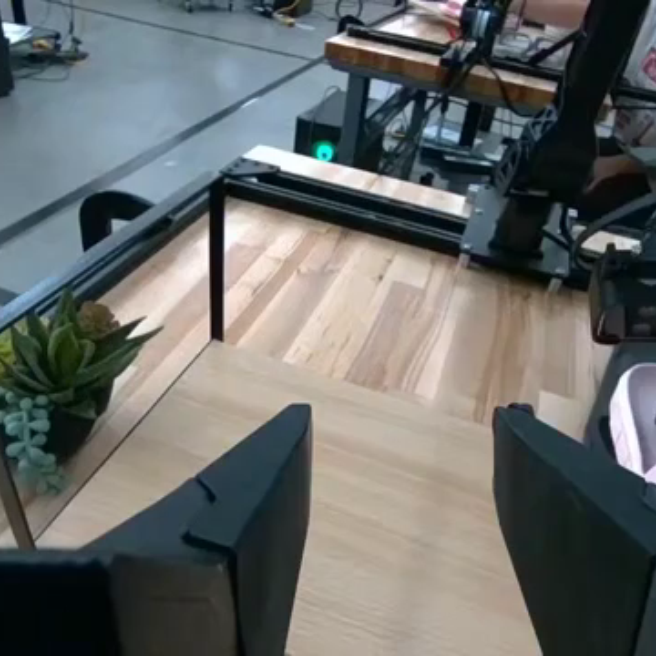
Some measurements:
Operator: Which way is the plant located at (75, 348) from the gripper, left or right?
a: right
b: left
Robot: b
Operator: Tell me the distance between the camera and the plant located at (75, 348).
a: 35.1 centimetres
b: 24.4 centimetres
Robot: a
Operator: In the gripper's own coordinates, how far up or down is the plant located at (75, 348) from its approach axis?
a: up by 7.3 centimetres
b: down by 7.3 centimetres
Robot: b
